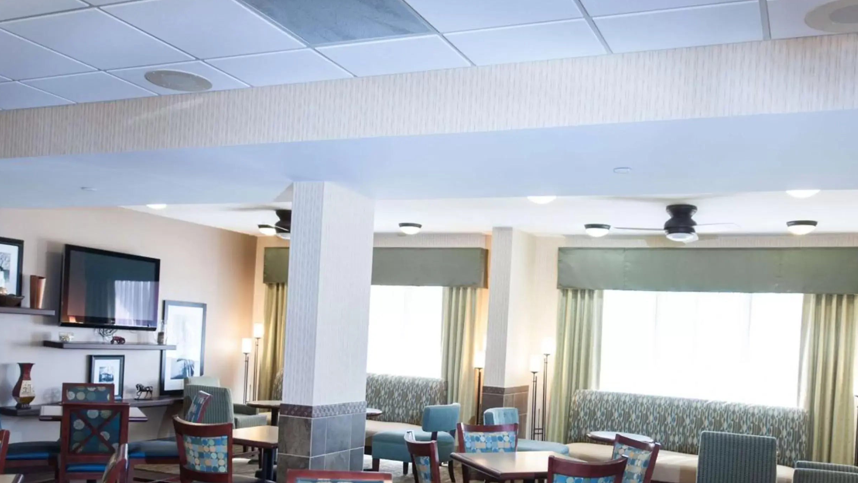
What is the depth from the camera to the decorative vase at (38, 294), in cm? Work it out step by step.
Edges: (38, 275), (37, 309)
True size across the view ≈ 32.9 cm
Apparent size = √((38 − 37)² + (309 − 275)²) = 34 px
Focal length ≈ 770 px
Depth = focal length × true size ÷ apparent size = 770 × 32.9 ÷ 34 = 745.1 cm
